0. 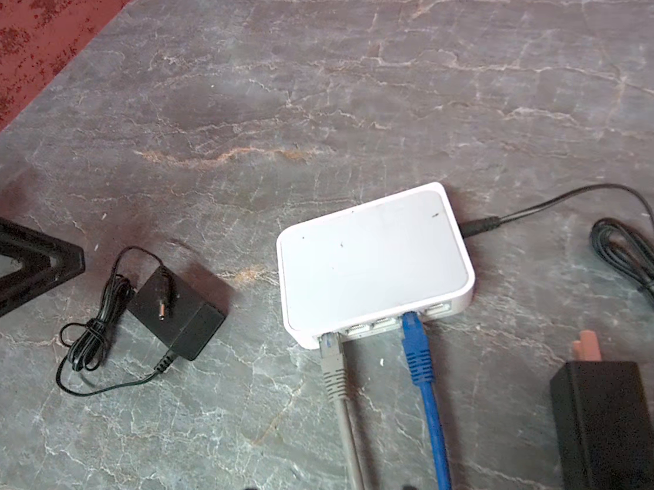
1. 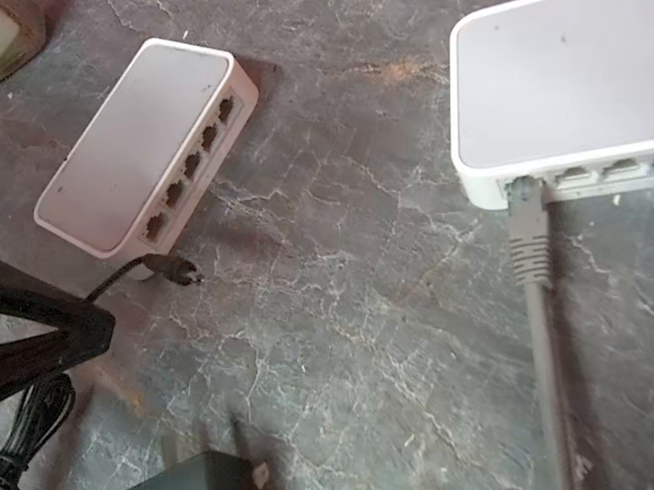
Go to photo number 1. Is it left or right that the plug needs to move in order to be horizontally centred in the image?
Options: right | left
right
